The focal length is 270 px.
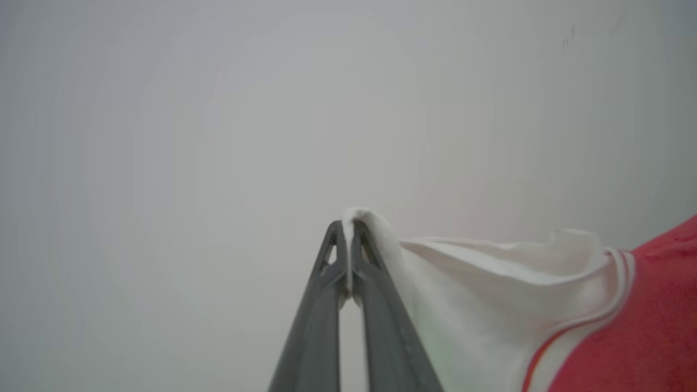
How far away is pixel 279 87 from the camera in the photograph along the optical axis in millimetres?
389

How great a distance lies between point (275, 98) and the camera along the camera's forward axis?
1.279 ft
